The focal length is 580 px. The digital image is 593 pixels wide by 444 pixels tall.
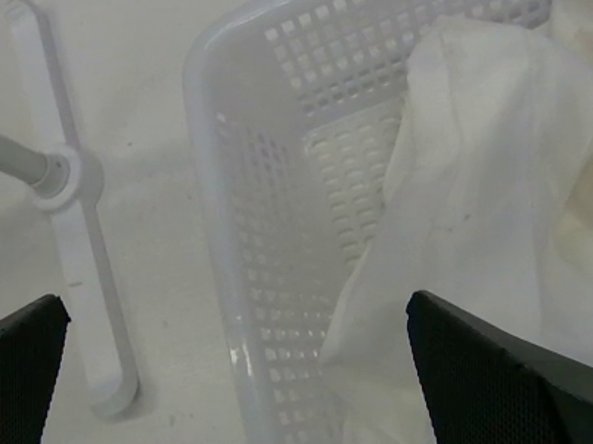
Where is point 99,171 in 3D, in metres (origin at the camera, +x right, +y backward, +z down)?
(-0.156, -0.448, -0.040)

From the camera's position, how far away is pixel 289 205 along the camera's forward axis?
362 mm

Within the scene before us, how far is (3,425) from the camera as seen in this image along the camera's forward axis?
0.107 m

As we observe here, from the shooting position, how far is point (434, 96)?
0.970 ft

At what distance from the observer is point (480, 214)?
0.841 ft

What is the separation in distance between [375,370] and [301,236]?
11.2 centimetres

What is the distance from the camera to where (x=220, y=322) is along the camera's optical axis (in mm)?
393

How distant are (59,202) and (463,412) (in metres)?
0.376

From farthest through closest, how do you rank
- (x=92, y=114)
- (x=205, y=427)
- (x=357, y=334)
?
(x=92, y=114), (x=205, y=427), (x=357, y=334)

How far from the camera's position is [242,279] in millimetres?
287

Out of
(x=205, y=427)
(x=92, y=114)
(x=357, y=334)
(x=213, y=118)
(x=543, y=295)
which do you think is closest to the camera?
(x=543, y=295)

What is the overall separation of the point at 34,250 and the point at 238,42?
251mm

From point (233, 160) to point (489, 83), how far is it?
0.441 feet

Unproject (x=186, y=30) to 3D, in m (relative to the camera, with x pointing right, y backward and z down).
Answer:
(-0.089, -0.465, -0.156)

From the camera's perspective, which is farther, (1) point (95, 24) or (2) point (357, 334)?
(1) point (95, 24)

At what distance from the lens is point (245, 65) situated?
33.8 centimetres

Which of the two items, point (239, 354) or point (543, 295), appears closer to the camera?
point (543, 295)

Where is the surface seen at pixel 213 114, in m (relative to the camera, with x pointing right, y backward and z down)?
(-0.046, -0.317, -0.059)

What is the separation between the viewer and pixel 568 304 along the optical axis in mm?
242

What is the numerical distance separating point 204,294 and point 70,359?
11.8 cm

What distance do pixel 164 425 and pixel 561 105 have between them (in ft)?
0.996

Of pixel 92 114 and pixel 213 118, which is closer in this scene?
pixel 213 118

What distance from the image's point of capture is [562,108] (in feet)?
0.882
